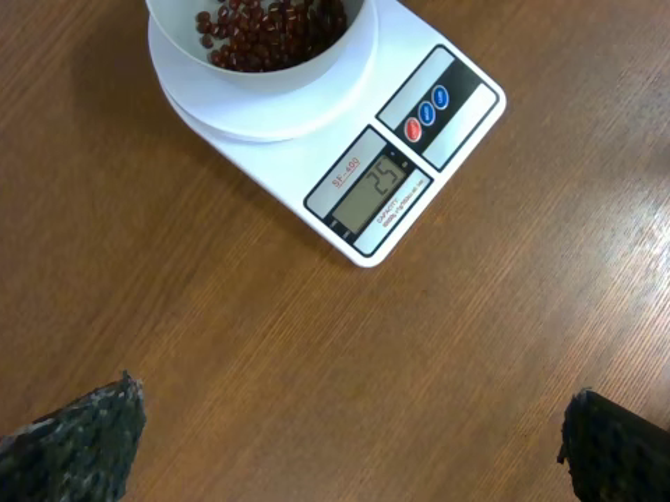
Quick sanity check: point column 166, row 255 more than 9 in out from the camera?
yes
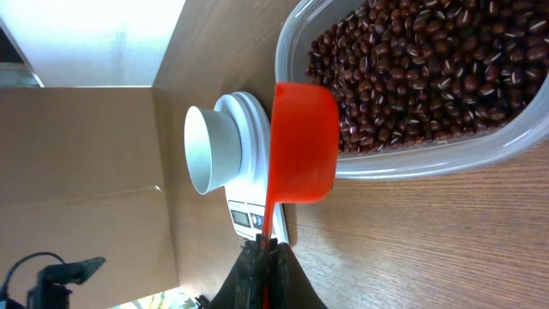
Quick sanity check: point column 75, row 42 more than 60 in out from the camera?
no
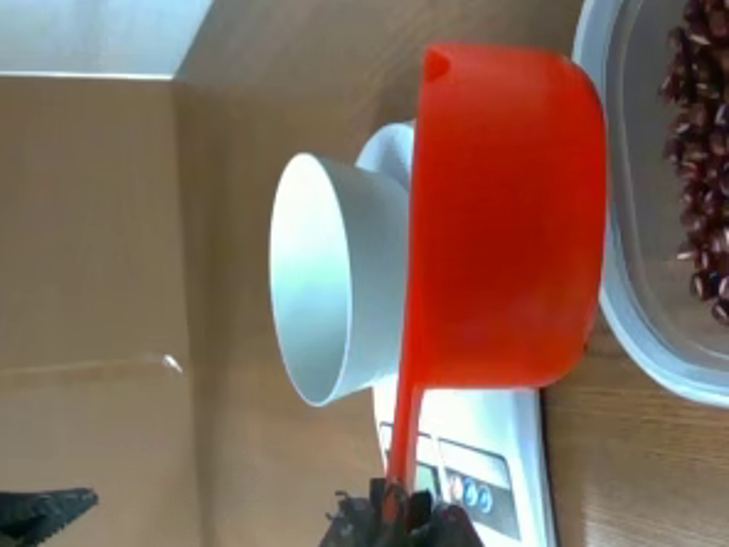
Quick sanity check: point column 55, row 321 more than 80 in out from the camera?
no
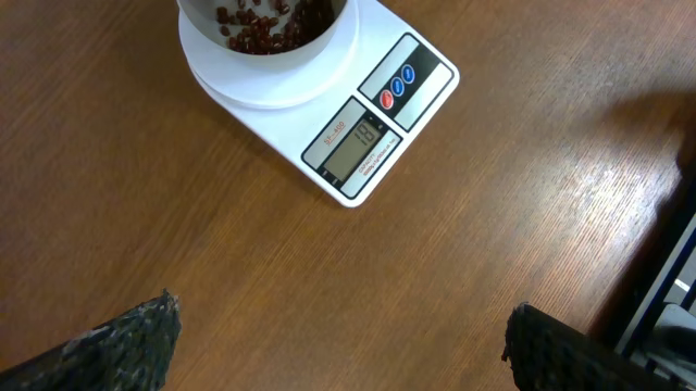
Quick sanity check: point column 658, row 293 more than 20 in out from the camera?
no
